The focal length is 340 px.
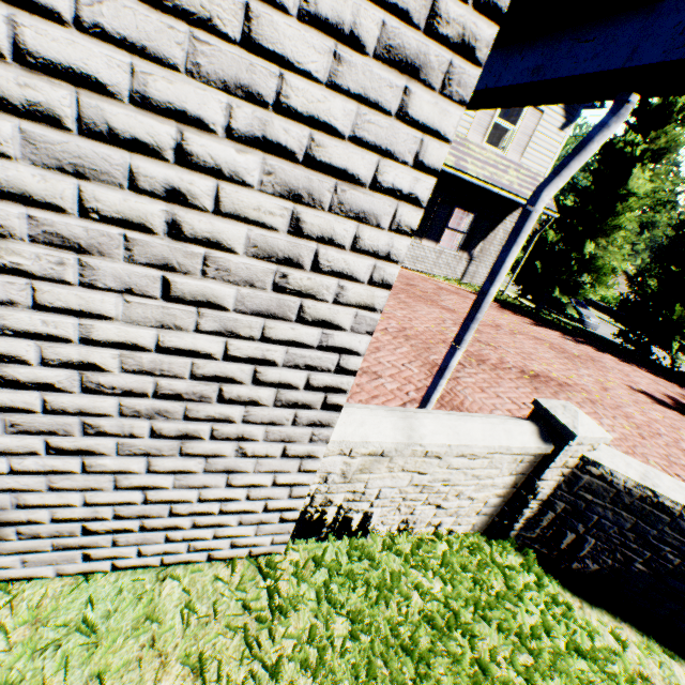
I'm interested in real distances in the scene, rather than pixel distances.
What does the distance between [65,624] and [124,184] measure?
86.5 inches

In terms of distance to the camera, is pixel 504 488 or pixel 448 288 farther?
pixel 448 288

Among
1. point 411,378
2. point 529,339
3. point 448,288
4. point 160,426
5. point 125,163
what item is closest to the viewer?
point 125,163

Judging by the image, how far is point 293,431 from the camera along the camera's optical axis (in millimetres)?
1787

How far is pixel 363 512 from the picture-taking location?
8.41ft

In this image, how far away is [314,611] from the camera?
7.29 ft

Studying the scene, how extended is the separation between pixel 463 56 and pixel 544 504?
345 centimetres

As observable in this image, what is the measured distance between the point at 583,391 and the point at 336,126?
7.28 m

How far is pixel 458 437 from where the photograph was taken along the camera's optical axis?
7.98ft

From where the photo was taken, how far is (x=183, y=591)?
6.83 feet

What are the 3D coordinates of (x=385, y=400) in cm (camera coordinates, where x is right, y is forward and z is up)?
(56, 441, -75)

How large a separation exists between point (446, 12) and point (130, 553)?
2.82 m

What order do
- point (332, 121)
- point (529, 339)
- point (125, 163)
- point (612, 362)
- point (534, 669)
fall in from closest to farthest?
point (125, 163), point (332, 121), point (534, 669), point (529, 339), point (612, 362)

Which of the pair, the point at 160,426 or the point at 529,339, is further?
the point at 529,339

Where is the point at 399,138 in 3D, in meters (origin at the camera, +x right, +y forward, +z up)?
(0.20, 1.20, 0.71)

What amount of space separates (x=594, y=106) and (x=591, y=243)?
6521 millimetres

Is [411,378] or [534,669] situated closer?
[534,669]

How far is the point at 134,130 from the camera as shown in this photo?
995mm

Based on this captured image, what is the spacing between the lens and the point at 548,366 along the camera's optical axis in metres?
7.26

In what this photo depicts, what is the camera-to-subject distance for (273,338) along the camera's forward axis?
1472 millimetres

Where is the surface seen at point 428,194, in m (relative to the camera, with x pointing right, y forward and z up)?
(0.33, 1.33, 0.58)

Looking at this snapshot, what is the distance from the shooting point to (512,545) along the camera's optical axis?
3285 mm

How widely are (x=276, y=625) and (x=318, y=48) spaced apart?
9.06 ft
